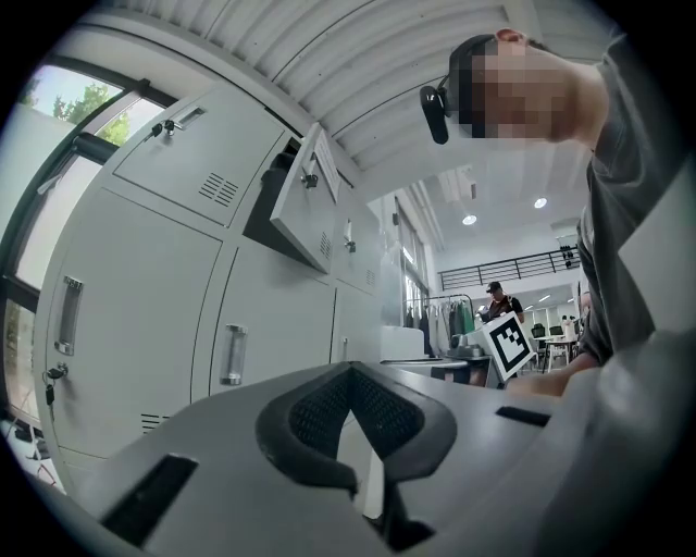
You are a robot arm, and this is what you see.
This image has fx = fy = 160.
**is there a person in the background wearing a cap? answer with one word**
yes

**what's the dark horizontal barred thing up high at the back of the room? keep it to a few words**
a metal railing

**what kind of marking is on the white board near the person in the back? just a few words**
black and white square marker pattern

**What's the distance from my viewpoint to the open locker door at (306, 203)?**
Roughly 35.2 centimetres

